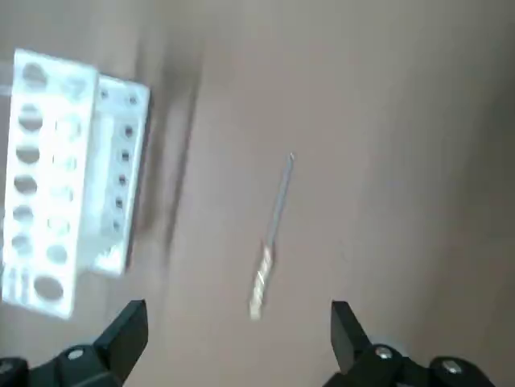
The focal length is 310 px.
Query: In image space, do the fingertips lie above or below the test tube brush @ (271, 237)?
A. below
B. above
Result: A.
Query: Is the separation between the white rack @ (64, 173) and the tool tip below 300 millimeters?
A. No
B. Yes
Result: B.
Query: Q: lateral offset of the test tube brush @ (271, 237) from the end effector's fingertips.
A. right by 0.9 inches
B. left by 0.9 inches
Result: A.
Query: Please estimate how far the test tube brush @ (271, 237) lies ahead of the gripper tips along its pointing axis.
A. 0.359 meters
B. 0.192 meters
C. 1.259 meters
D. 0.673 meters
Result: B.
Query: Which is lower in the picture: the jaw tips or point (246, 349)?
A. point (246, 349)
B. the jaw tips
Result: A.
